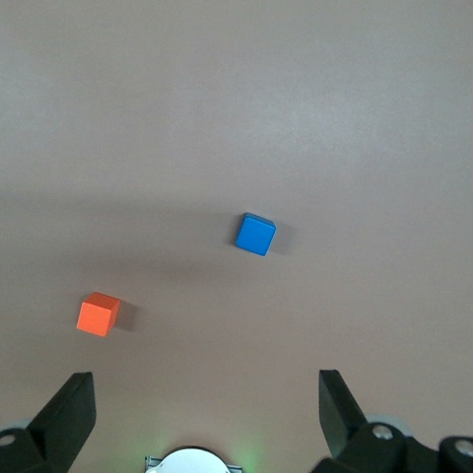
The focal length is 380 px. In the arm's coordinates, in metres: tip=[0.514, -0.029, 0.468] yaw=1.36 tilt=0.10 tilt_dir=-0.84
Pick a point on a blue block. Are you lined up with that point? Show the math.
Blue block: at (256, 232)
Going straight down, the gripper lands at: (239, 217)
Error right in the image ≈ 0.027 m
Error up in the image ≈ -0.015 m
Image right, in the arm's axes = (cos(yaw), sin(yaw)) = (cos(1.36), sin(1.36)) = (0.209, 0.978)
Image up, in the arm's axes = (-sin(yaw), cos(yaw)) = (-0.978, 0.209)
Move = error right × image right + error up × image up = 0.027 × (0.209, 0.978) + (-0.015) × (-0.978, 0.209) = (0.020, 0.023) m
Target = tip + move = (0.514, -0.029) + (0.020, 0.023) = (0.534, -0.006) m
Length of the move = √(0.020² + 0.023²) = 0.030 m
Lined up (within 0.02 m)? 0.030 ≥ 0.02, so no
